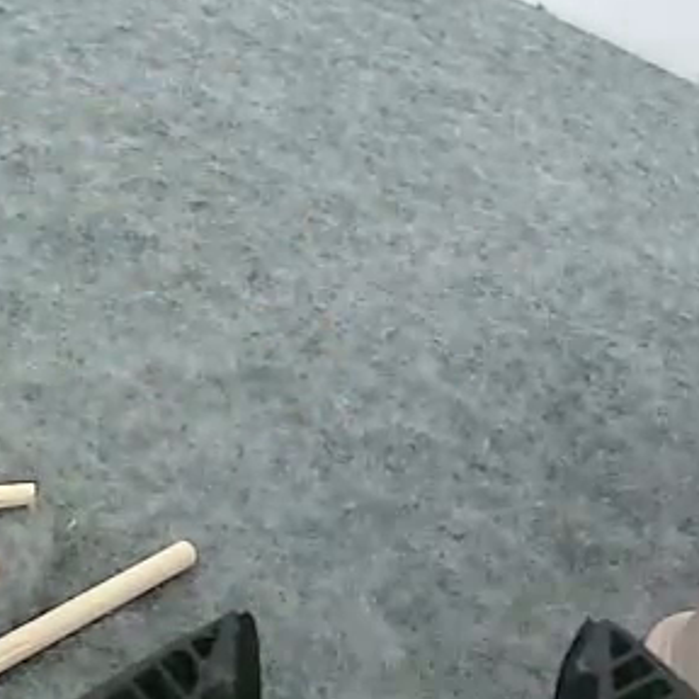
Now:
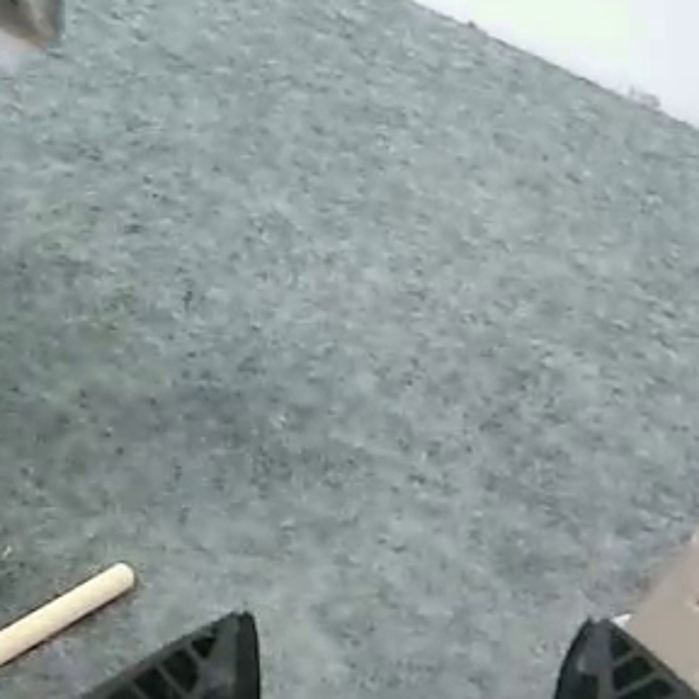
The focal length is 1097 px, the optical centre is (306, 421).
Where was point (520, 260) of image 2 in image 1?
[586, 249]
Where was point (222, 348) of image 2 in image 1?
[285, 328]
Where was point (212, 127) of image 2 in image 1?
[278, 105]
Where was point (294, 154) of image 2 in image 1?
[360, 134]
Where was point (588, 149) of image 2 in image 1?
[657, 137]
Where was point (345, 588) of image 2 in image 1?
[405, 574]
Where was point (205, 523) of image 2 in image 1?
[266, 503]
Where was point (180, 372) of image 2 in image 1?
[244, 351]
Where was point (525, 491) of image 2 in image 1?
[587, 483]
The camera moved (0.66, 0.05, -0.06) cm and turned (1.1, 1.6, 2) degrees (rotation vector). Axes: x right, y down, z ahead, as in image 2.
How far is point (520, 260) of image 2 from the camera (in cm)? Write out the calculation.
Same point in image 1: (586, 249)
Lens distortion: small
Without the rotation = (586, 249) rotated by (-1.1, -1.6, -2) degrees = (547, 263)
Parallax in x = 547 - 520 = 27 px
Pixels from centre = 547 - 306 = 241 px
Depth = (focal length · move right - pixels from centre · move ahead) / parallax = (1097 · 0.66 - 241 · (-0.06)) / 27 = (724.02 - (-14.46)) / 27 = 738.48 / 27 = 27.4 cm
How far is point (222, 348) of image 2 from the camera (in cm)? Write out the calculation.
Same point in image 1: (285, 328)
Lens distortion: small
Without the rotation = (285, 328) rotated by (-1.1, -1.6, -2) degrees = (252, 350)
Parallax in x = 252 - 222 = 30 px
Pixels from centre = 252 - 306 = -54 px
Depth = (focal length · move right - pixels from centre · move ahead) / parallax = (1097 · 0.66 - (-54) · (-0.06)) / 30 = (724.02 - 3.24) / 30 = 720.78 / 30 = 24.0 cm
